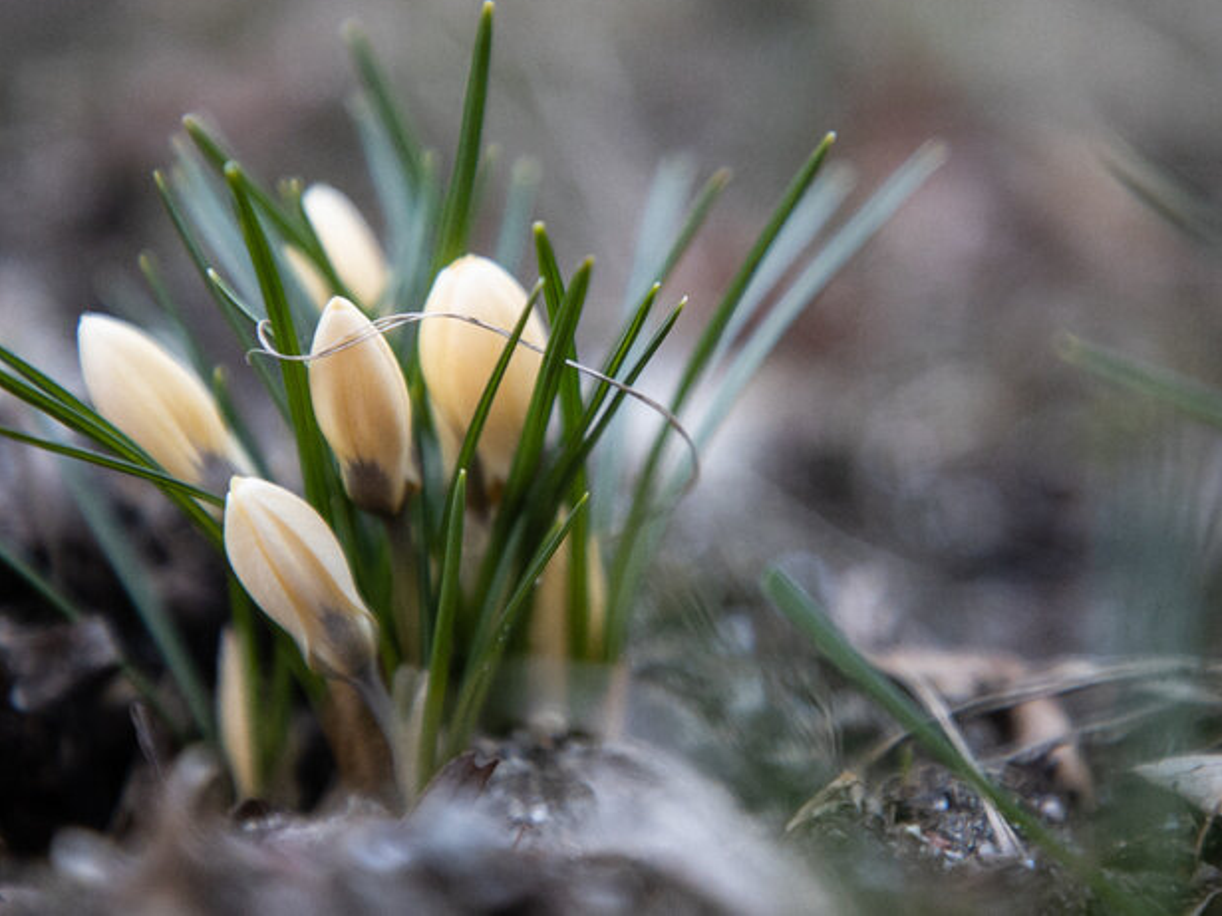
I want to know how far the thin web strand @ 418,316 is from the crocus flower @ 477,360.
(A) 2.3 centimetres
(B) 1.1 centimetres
B
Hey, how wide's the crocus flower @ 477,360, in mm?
17 millimetres
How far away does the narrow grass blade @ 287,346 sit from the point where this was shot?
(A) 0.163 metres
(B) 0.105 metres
A
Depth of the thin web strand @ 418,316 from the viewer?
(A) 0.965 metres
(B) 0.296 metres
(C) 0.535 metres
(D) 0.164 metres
D
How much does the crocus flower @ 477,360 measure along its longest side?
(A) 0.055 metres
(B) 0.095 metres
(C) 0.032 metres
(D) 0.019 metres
C
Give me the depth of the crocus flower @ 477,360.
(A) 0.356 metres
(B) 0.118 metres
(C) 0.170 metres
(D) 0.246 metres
C
